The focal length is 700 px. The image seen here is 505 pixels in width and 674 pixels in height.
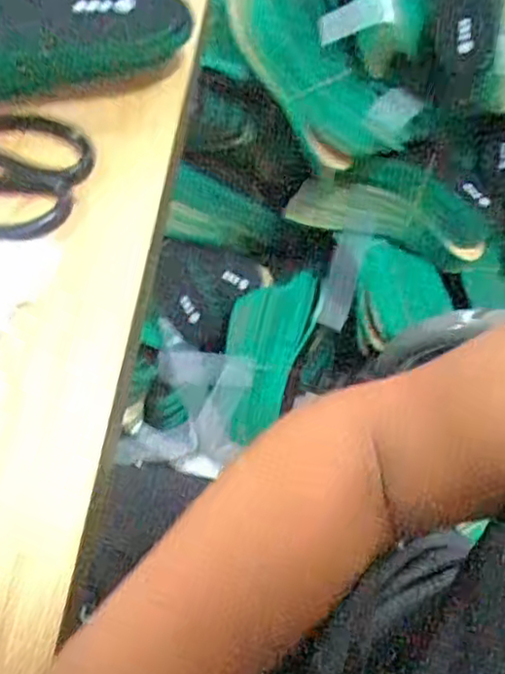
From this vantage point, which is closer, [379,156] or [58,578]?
[58,578]

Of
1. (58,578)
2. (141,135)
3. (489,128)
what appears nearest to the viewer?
(58,578)

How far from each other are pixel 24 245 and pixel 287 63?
0.534 meters

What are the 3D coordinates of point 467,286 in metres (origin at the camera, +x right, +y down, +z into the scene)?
(0.281, -0.065, 0.928)

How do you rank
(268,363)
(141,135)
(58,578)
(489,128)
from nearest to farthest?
(58,578) → (141,135) → (489,128) → (268,363)

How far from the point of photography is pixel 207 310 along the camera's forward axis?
96.8cm

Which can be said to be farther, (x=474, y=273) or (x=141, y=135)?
(x=474, y=273)

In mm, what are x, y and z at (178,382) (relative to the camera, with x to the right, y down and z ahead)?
(-102, 64, 957)

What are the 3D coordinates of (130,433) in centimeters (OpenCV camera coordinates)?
(-17.2, 13.6, 97.1)

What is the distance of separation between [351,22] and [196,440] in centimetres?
54.5

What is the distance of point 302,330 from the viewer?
0.958 metres

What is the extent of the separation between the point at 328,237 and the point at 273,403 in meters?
0.234

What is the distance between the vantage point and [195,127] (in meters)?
0.885

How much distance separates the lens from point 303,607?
0.274 meters

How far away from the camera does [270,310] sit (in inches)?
37.72

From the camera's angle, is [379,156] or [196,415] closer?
[379,156]

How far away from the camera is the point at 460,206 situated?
874mm

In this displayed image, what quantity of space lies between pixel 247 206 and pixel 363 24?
9.91 inches

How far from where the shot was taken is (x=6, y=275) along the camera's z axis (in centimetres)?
38.1

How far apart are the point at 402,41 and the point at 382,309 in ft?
1.055

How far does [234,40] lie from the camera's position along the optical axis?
0.838 m

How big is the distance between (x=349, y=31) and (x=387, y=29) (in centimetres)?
4.1

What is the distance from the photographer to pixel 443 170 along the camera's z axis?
0.859m
